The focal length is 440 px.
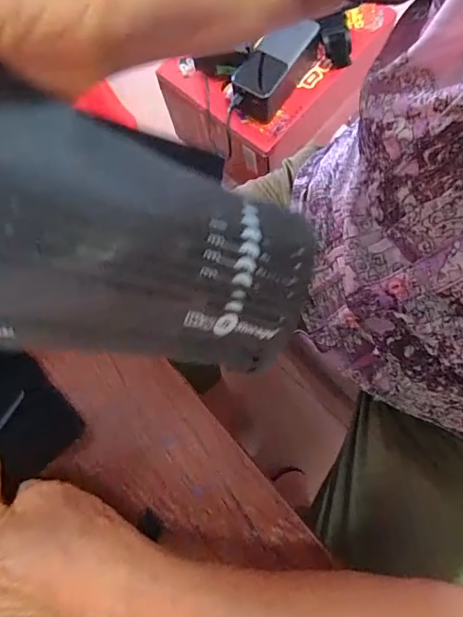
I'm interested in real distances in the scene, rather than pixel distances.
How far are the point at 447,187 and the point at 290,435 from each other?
0.632 metres

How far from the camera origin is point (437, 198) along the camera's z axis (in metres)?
0.223

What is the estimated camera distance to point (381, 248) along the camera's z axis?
292 mm

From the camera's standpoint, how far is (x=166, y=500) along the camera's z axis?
301 mm

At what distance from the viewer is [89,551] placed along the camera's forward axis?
0.211m

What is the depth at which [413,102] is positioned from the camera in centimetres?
22.0

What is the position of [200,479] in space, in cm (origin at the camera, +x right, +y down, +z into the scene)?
(-1.7, 11.2, 30.1)

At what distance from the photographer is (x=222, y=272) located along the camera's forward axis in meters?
0.209

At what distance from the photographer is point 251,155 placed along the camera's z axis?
22.67 inches

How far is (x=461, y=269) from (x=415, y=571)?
10.50 inches

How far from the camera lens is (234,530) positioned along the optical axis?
0.952ft

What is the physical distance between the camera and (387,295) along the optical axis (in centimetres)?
28.8

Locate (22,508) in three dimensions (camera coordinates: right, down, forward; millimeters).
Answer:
(-100, 96, 229)

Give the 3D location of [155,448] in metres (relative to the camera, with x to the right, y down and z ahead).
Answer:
(-0.048, 0.093, 0.309)
